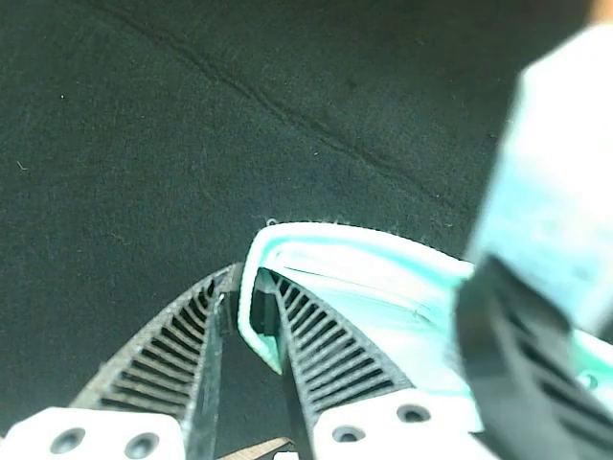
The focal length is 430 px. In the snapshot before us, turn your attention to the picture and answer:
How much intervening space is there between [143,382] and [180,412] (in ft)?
0.039

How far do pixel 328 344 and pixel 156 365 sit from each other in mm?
37

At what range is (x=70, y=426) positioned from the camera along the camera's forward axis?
7.1 centimetres

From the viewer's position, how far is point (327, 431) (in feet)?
0.237

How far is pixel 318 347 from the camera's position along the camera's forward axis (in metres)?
0.099

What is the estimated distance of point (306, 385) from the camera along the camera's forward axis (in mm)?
88

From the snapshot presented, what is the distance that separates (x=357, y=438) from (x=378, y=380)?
1.6 centimetres

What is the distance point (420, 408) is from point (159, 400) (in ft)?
0.160

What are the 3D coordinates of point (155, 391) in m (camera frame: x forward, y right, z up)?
(0.084, -0.029, -0.031)

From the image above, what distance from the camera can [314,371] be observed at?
0.301ft

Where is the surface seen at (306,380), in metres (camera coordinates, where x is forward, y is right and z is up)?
(0.089, 0.000, -0.031)

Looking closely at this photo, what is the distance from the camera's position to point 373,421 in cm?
7.4

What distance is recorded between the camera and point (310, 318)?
4.35 inches

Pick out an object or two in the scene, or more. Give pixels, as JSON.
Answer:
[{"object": "teal pouch", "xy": [383, 287]}]

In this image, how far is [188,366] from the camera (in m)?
0.093
